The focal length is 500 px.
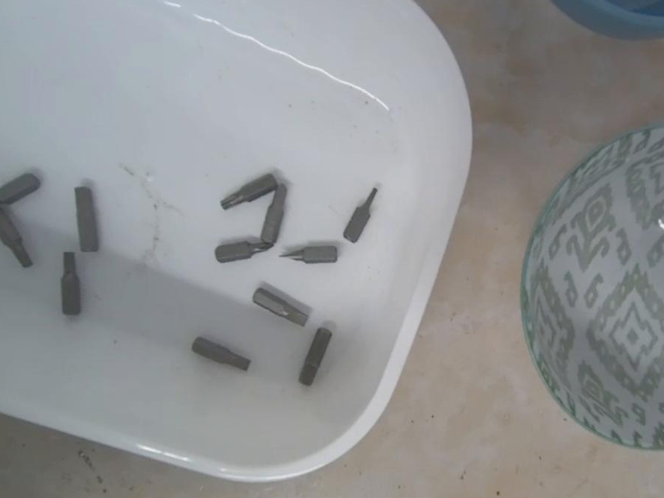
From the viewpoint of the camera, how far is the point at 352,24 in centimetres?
19.7

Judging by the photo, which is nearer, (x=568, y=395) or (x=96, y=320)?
(x=568, y=395)

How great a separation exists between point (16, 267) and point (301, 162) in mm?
127

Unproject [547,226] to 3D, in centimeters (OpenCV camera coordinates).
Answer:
(8.5, -0.8, 18.6)

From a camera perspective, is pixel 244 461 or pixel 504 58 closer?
pixel 244 461

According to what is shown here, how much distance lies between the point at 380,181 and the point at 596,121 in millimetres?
107

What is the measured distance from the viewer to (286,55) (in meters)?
0.235

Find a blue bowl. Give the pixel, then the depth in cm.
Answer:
(585,8), 19.0 cm

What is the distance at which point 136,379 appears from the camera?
0.719 ft

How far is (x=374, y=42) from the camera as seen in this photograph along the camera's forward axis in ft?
0.655

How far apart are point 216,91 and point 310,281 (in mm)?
86

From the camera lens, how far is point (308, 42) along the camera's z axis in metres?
0.227

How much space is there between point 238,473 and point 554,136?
189mm

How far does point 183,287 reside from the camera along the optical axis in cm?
24.2

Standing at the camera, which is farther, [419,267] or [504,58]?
[504,58]

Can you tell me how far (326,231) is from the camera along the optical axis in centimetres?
23.5

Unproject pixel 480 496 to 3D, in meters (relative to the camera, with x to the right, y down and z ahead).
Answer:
(0.073, 0.115, 0.232)

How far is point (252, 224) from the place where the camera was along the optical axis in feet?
0.782
